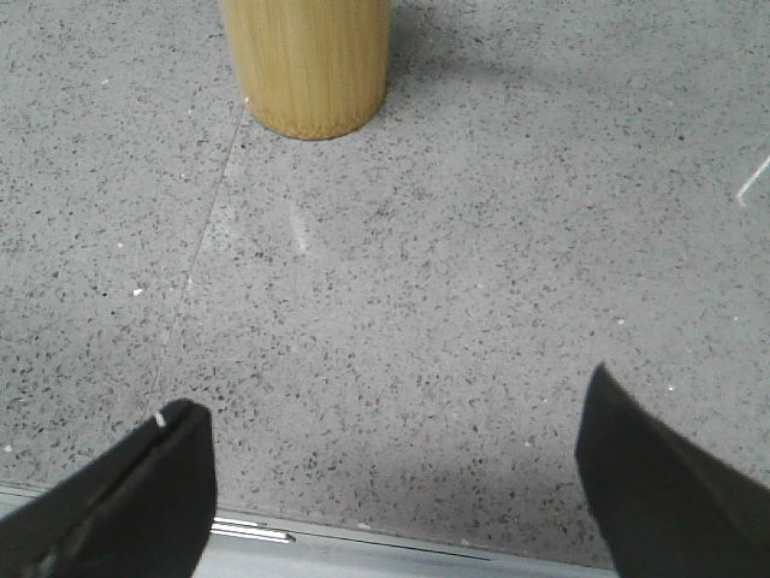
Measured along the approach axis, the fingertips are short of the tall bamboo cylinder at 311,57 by 0.184 m.
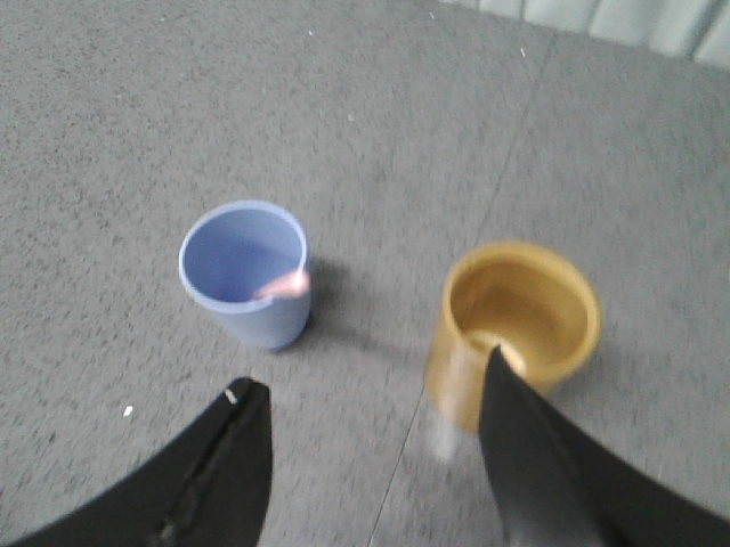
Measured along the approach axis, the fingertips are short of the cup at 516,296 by 0.227 m.
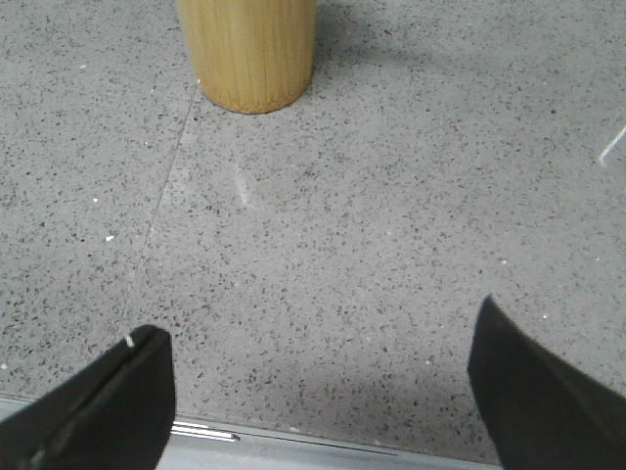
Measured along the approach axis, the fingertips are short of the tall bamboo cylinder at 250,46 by 0.183 m.
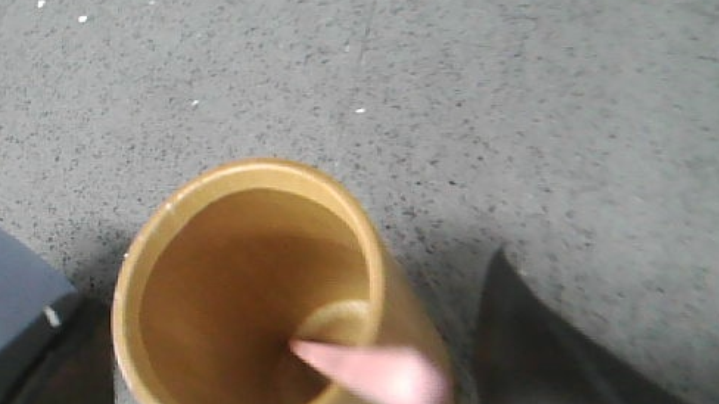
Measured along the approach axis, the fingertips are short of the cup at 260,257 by 0.133 m.
